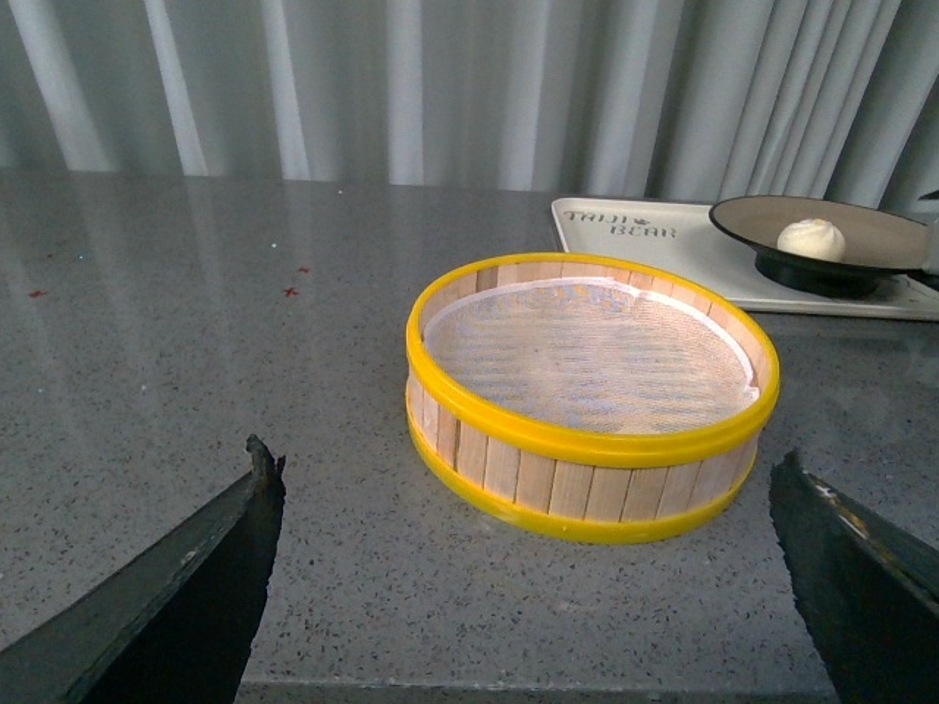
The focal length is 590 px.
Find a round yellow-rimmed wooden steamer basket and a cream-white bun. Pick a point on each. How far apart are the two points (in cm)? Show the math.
Round yellow-rimmed wooden steamer basket: at (555, 480), depth ≈ 28.0 cm
Cream-white bun: at (813, 238), depth ≈ 54.0 cm
Difference across the image ≈ 32.7 cm
Depth difference = 54.0 − 28.0 = 26.0 cm
Distance = √(difference across the image² + depth difference²) = √(32.7² + 26.0²) = 41.8 cm
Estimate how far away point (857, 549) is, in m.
0.08
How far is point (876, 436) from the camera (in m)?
0.39
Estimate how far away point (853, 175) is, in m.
0.80
